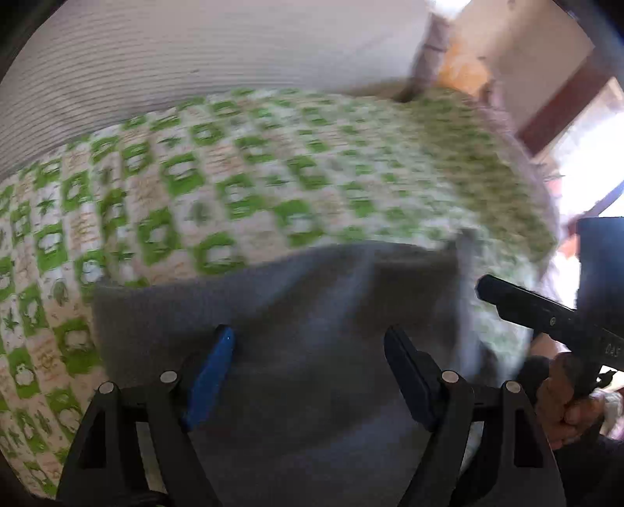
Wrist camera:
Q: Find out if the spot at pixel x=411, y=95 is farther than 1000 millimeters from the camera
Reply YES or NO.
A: NO.
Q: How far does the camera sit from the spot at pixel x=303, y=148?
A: 225 millimeters.
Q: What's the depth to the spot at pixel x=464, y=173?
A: 362 millimeters.
